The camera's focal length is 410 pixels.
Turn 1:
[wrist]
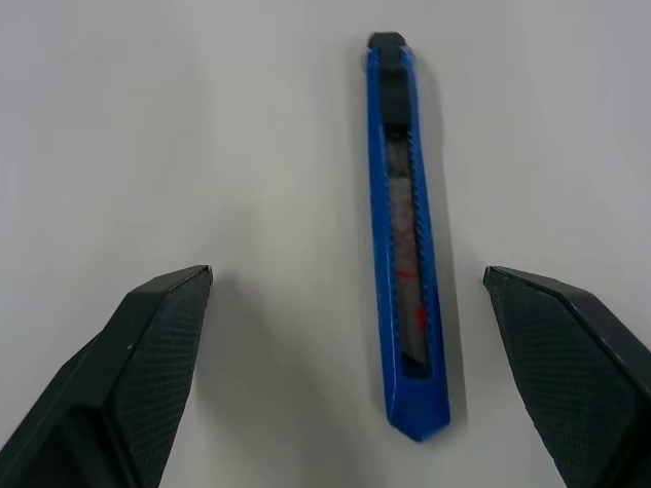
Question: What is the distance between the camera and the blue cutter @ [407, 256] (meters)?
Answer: ~0.098 meters

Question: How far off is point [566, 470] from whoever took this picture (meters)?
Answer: ~0.070 meters

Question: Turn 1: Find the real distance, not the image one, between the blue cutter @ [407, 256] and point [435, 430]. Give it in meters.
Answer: ~0.041 meters

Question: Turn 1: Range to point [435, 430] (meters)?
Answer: ~0.093 meters

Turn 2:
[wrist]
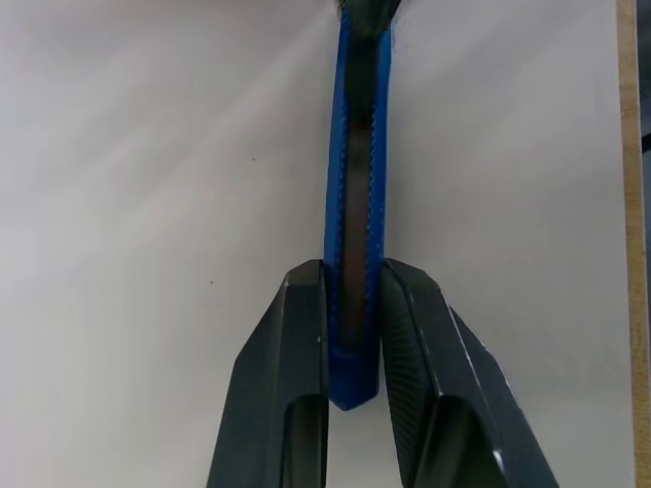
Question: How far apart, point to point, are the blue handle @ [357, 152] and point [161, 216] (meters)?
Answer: ~0.065 meters

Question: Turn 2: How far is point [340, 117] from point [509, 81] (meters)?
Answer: ~0.055 meters

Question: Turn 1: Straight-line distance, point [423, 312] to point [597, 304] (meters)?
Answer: ~0.036 meters

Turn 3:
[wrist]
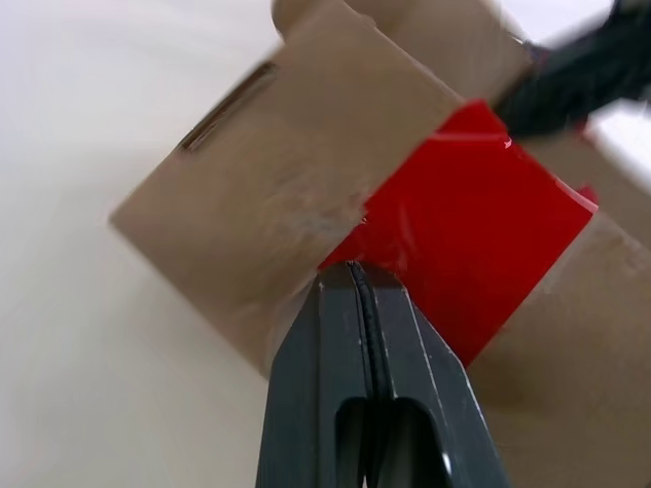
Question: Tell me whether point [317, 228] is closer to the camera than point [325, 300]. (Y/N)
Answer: N

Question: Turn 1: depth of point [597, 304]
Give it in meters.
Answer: ~0.071 meters

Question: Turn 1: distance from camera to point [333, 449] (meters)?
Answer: ~0.096 meters

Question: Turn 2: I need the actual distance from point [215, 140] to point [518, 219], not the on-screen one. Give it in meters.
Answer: ~0.093 meters

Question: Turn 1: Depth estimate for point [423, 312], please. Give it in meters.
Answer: ~0.096 meters

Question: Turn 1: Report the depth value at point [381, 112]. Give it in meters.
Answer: ~0.105 meters

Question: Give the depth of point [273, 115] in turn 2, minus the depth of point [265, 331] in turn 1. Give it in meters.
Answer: 0.025 meters

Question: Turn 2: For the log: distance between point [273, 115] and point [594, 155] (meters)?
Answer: ~0.093 meters

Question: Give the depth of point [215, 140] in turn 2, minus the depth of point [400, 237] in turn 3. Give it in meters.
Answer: 0.024 meters

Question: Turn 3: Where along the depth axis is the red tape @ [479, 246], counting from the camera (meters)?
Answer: ~0.101 meters

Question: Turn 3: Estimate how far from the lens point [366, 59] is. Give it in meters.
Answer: ~0.114 meters

